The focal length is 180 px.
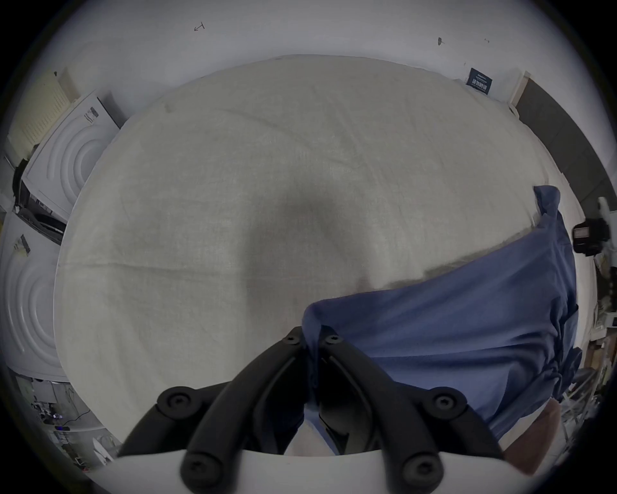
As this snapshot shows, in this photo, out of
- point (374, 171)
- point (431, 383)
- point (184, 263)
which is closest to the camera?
point (431, 383)

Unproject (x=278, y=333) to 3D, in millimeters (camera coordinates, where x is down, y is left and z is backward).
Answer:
(65, 23, -127)

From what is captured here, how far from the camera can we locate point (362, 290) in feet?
0.438

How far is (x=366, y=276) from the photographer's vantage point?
0.450 ft

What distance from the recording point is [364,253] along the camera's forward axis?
0.143 m

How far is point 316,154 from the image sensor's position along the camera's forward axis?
0.183 meters

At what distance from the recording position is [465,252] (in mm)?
139

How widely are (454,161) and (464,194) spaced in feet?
0.199

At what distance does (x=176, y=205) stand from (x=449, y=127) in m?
0.437

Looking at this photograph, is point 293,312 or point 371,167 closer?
point 293,312

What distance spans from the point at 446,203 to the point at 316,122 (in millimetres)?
189

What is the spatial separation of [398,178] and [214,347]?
0.238m

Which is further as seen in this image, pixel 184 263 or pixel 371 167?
pixel 371 167

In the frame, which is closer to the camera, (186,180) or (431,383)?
(431,383)

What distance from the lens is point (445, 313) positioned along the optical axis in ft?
0.410

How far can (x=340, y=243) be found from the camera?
0.482ft

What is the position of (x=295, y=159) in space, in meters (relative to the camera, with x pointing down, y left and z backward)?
(-0.094, 0.014, -0.181)

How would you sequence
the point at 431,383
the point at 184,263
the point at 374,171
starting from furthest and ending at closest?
the point at 374,171 → the point at 184,263 → the point at 431,383

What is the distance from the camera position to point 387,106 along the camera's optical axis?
227 mm

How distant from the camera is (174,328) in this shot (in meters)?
0.130

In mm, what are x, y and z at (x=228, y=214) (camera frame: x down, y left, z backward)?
(-32, 77, -164)

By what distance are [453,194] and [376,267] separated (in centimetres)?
13.9

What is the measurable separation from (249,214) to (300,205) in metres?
0.048
